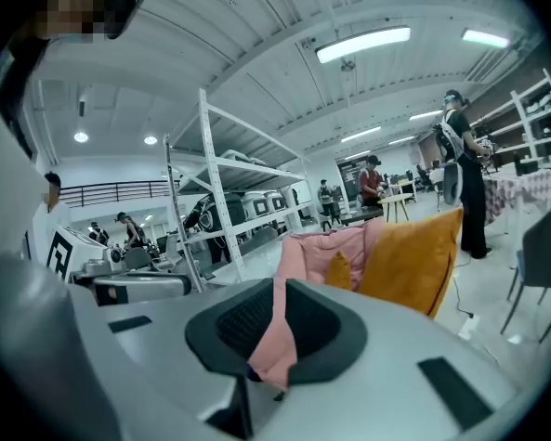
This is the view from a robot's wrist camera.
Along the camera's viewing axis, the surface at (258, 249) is 173 cm out.
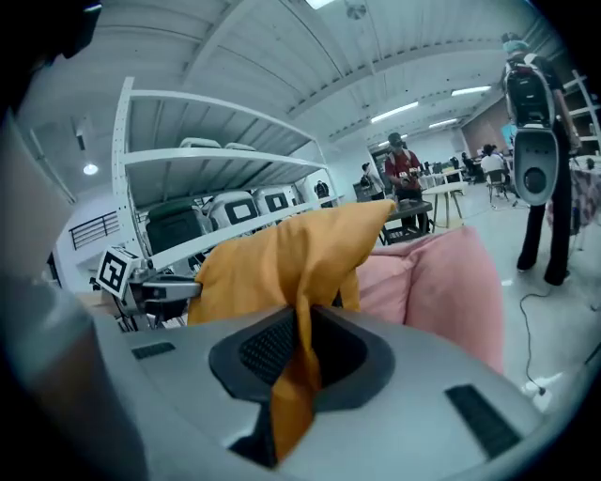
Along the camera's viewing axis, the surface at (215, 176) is 86 cm out.
